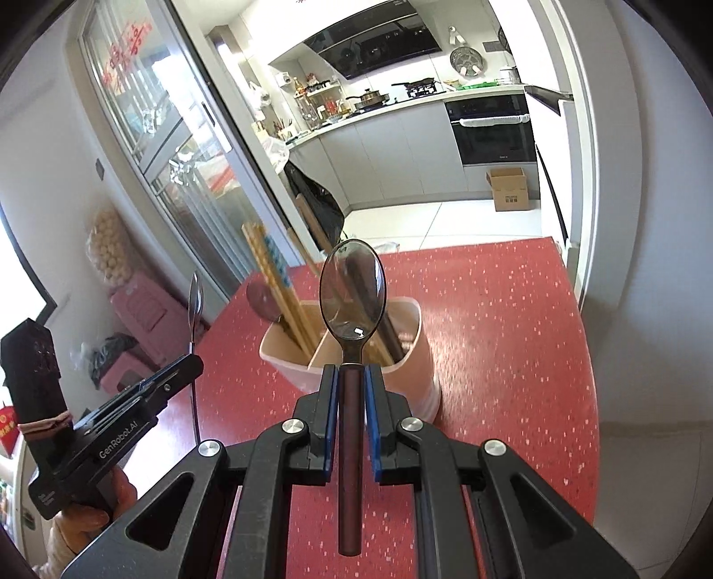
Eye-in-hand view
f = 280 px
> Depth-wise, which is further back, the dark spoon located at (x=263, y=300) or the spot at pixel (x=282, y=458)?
The dark spoon located at (x=263, y=300)
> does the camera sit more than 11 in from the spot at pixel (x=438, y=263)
Yep
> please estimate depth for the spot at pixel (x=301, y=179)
Roughly 36.7 in
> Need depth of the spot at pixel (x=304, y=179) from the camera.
Roughly 37.3 in
